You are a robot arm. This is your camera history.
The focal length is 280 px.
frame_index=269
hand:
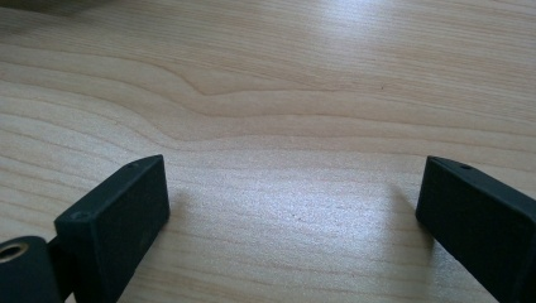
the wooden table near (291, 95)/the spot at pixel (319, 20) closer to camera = wooden table near (291, 95)
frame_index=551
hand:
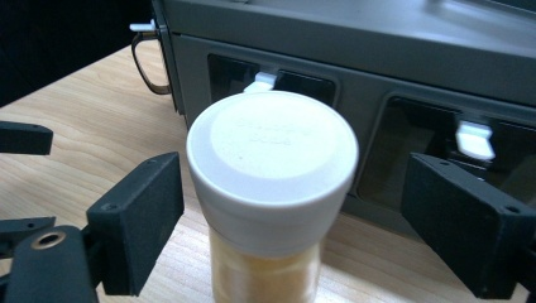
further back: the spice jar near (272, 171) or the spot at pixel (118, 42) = spot at pixel (118, 42)
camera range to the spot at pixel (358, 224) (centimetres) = 22
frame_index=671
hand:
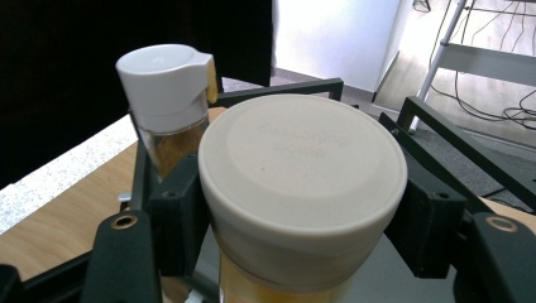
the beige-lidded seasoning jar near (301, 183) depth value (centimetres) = 6
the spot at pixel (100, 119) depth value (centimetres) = 120
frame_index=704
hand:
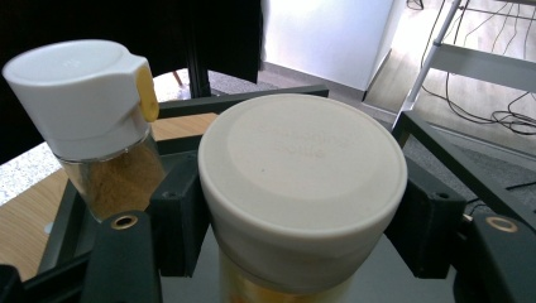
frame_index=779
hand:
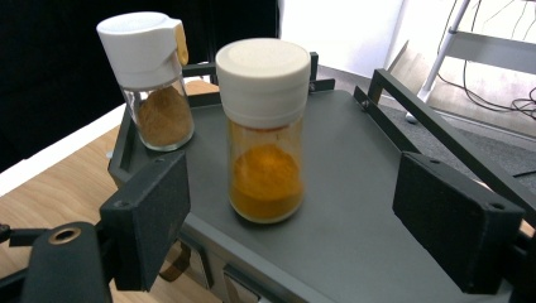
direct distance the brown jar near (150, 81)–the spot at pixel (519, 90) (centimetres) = 244
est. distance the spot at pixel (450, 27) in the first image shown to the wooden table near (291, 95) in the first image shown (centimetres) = 13
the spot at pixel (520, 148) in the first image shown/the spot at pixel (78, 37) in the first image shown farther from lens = spot at pixel (78, 37) in the first image shown
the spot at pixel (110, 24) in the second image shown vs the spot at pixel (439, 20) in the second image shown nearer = spot at pixel (439, 20) in the second image shown
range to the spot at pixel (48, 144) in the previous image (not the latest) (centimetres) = 15
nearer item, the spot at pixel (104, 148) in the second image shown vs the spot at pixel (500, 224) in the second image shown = spot at pixel (500, 224) in the second image shown
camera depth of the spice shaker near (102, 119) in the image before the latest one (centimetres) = 14
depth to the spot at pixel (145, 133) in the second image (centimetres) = 30
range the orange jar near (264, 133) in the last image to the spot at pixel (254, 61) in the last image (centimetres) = 4
